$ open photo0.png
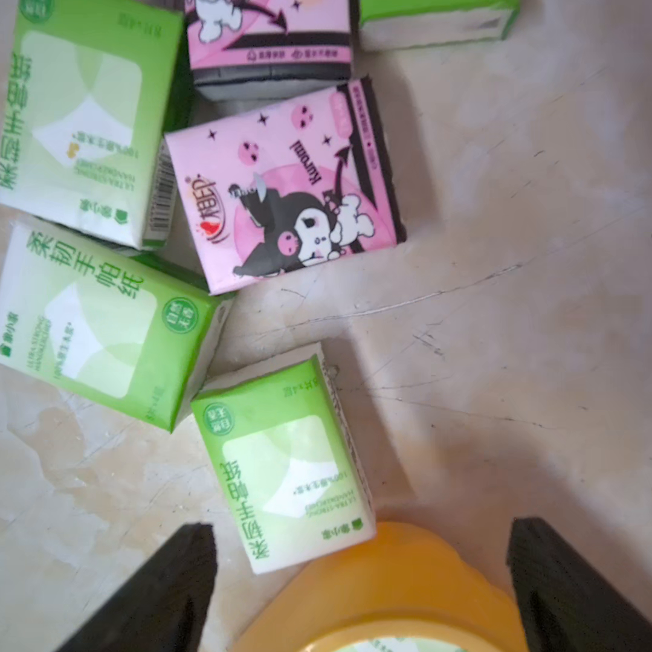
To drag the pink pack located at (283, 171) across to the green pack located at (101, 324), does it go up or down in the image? down
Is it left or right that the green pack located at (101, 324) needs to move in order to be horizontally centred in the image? right
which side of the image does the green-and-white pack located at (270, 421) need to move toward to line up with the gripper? right
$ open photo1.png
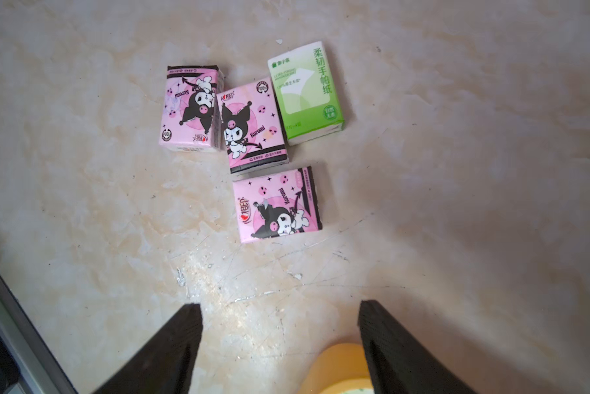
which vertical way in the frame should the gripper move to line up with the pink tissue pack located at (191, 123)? up
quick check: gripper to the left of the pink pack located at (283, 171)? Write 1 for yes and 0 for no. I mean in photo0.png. 0
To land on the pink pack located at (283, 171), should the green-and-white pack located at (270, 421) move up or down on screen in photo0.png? up
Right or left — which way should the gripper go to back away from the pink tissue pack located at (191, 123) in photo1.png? right
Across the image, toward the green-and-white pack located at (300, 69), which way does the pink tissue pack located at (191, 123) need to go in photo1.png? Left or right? right
